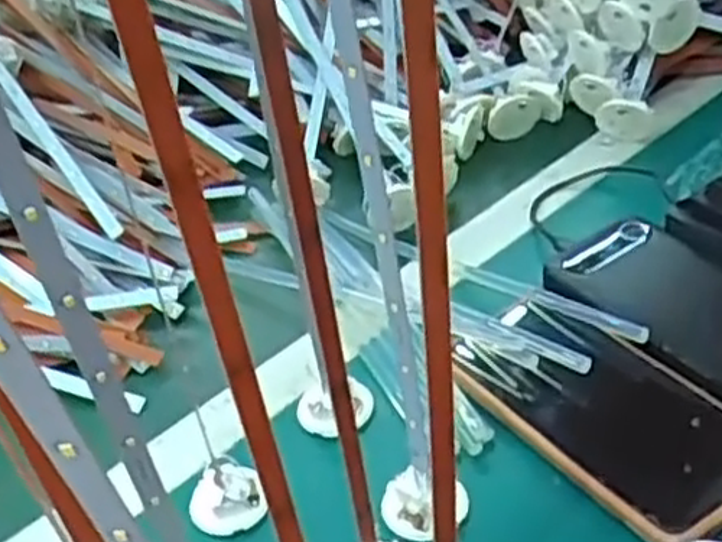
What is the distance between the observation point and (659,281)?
503 mm

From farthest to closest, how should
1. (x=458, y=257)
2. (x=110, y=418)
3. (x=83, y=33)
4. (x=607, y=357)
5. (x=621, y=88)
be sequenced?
1. (x=83, y=33)
2. (x=621, y=88)
3. (x=458, y=257)
4. (x=110, y=418)
5. (x=607, y=357)

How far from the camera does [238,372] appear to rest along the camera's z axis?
29.9 cm

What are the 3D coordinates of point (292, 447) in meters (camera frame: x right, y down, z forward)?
(-0.036, 0.092, 0.503)

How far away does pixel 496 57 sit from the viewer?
73.3 centimetres

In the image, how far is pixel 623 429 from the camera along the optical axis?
1.496 ft

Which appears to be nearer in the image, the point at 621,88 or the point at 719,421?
the point at 719,421

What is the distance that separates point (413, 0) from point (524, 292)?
30.6 centimetres

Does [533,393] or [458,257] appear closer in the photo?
[533,393]

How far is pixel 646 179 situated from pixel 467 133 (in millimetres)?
131

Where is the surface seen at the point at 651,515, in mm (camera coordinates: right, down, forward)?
(123, 104, 411)

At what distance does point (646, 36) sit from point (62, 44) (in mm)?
418

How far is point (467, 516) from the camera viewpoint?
438 millimetres

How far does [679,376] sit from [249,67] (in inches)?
15.73

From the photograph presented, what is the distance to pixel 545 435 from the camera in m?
0.46

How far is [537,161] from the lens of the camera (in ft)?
2.26

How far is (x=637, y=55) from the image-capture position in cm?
67.2

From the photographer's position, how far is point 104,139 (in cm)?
71.1

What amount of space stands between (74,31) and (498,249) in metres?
0.36

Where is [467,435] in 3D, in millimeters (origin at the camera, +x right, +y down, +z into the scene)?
(52, 80, 471)

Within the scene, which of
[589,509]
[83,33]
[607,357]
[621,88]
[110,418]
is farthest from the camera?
[83,33]

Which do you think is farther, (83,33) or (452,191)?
(83,33)

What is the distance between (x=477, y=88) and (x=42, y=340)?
34.4 centimetres
